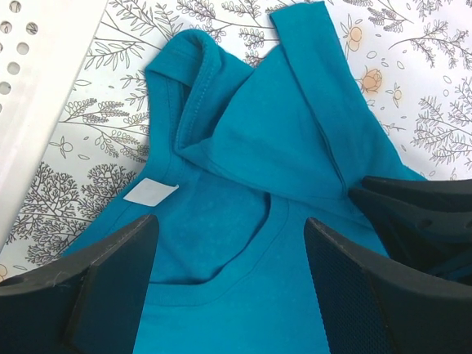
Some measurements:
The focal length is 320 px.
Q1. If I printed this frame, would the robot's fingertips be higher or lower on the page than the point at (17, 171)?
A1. Lower.

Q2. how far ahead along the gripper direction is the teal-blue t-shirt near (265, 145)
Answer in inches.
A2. ~3 in.

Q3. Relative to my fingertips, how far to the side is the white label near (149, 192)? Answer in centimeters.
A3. Left by 5 cm.

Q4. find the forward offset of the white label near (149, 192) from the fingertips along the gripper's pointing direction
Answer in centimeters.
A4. ~4 cm.

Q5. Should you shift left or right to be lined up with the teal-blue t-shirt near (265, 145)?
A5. Right.

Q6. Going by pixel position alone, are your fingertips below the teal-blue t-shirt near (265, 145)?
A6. Yes.

